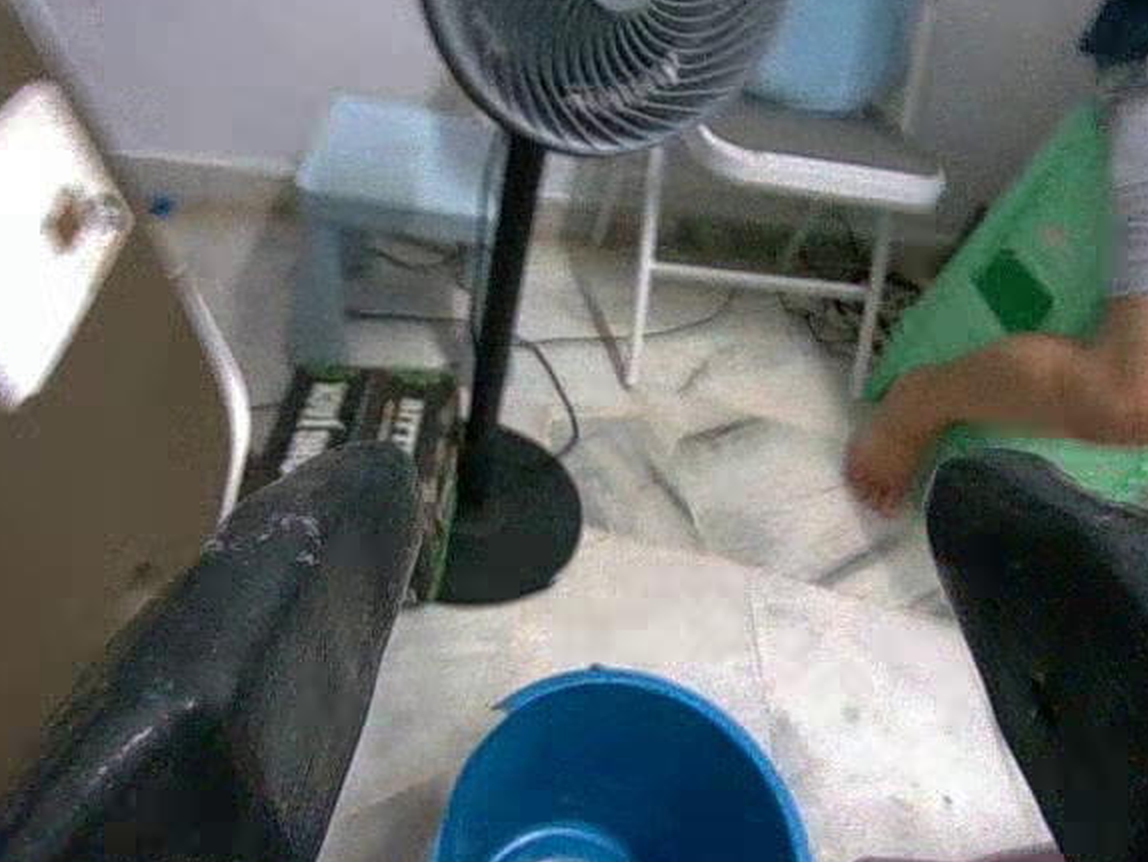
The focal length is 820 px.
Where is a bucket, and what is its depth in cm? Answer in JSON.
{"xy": [569, 837], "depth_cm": 77.5}
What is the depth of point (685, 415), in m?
1.231
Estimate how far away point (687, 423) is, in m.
1.221
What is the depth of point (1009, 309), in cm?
111.7
